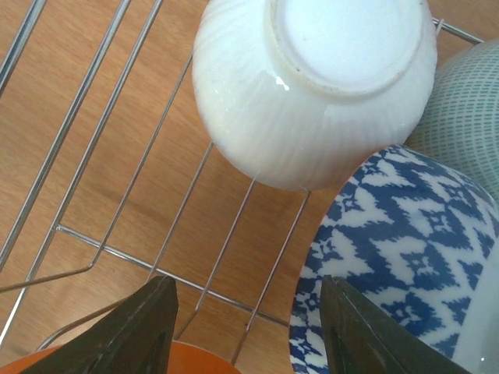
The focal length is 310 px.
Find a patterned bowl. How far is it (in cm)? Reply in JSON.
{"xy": [456, 132], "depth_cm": 14.4}
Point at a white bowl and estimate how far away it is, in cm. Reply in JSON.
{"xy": [348, 83], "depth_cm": 10.6}
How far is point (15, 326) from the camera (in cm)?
18.8
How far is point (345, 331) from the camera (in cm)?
7.4
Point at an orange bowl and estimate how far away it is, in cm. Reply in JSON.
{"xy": [189, 358], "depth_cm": 10.3}
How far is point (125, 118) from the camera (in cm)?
19.2
